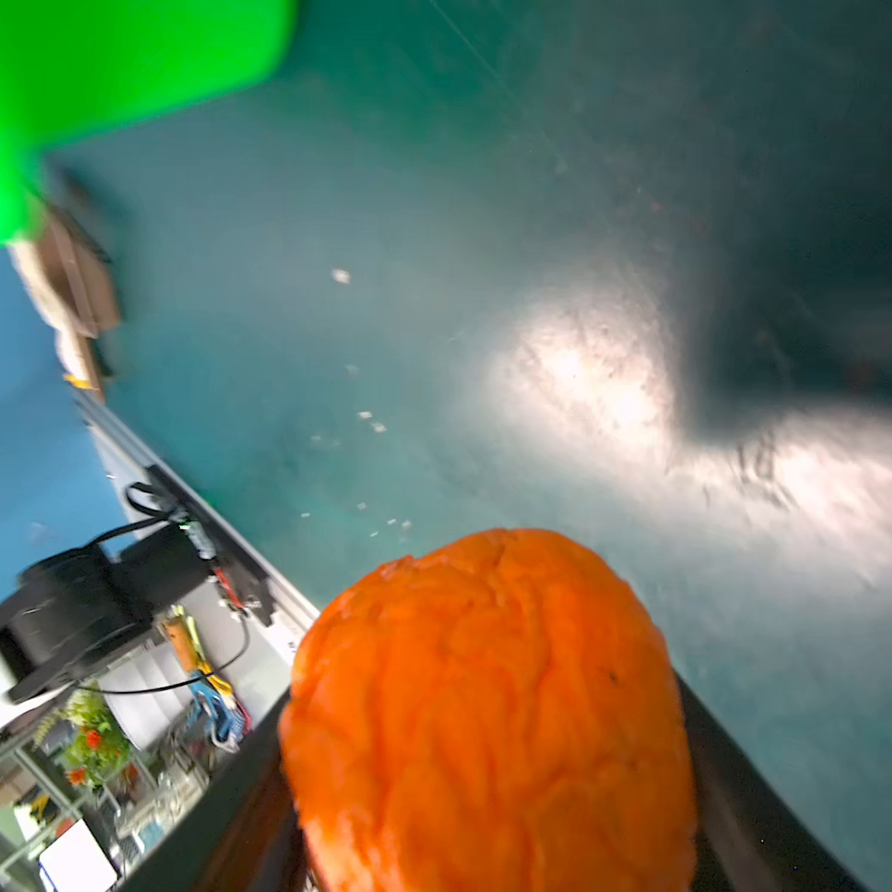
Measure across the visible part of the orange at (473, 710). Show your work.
Actual size: about 6.0 cm
Edge pixels: (285, 710), (680, 710)
Size in pixels = 680 - 285 = 395 px
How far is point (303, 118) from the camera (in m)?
0.18
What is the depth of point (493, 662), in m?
0.07
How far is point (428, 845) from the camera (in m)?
0.06
